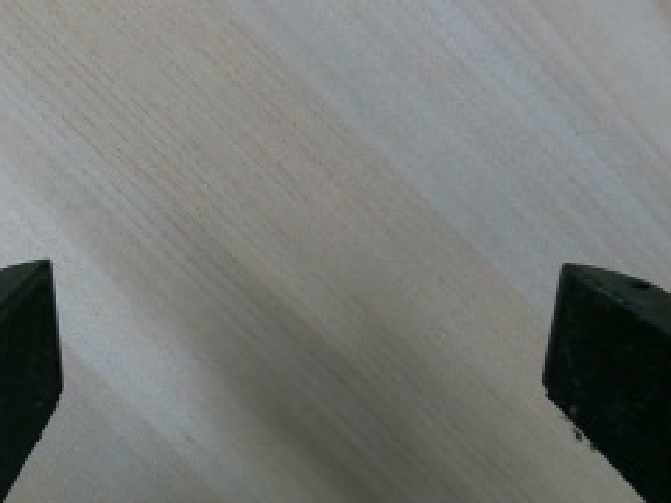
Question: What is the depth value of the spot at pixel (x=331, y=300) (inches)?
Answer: 5.6 in

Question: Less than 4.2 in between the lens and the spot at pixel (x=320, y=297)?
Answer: No

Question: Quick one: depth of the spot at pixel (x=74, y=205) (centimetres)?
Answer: 13.4 cm

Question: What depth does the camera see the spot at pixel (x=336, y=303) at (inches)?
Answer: 5.6 in

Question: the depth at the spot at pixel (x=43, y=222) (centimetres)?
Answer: 13.4 cm

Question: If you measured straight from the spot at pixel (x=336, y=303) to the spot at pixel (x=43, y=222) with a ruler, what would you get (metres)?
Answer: 0.071 m

